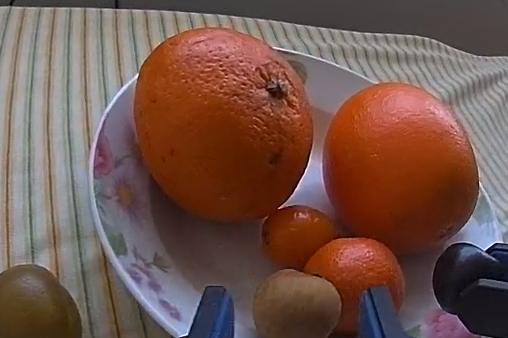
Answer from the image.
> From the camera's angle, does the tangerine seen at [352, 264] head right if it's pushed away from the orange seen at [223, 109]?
Yes.
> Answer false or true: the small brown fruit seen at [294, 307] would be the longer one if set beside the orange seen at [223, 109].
False.
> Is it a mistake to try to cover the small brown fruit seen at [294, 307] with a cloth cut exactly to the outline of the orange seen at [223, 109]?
No.
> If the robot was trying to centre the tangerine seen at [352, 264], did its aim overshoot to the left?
Yes.
